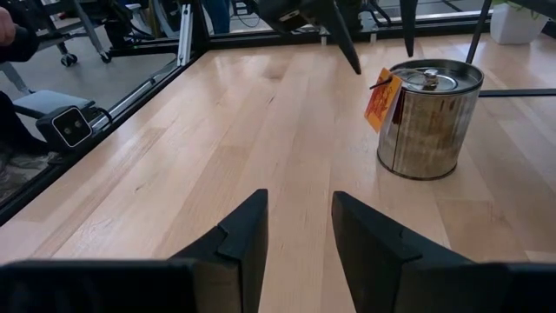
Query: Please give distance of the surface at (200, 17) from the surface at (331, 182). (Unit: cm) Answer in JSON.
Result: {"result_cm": 58.7}
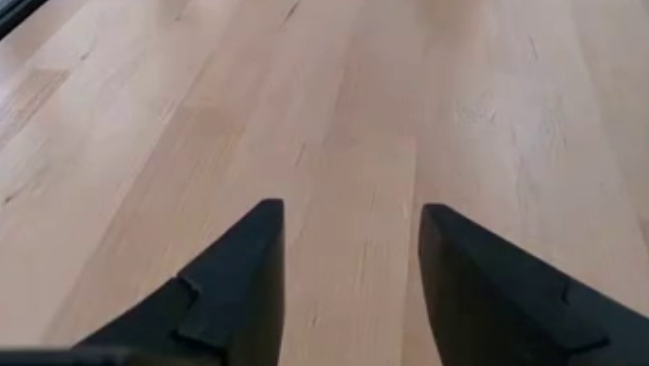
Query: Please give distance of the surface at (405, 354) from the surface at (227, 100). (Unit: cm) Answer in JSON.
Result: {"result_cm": 19.6}
